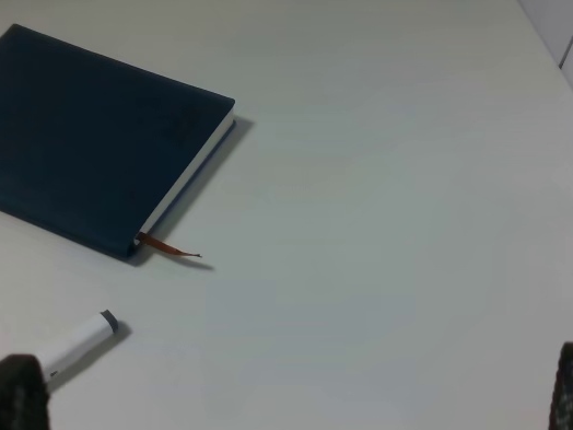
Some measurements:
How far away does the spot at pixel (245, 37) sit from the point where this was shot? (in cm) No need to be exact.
61 cm

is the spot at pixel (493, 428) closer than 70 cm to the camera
yep

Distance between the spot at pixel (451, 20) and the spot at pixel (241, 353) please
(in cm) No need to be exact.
40 cm

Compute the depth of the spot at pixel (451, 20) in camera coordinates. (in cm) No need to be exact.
64 cm

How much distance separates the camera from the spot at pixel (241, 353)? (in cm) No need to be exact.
40 cm

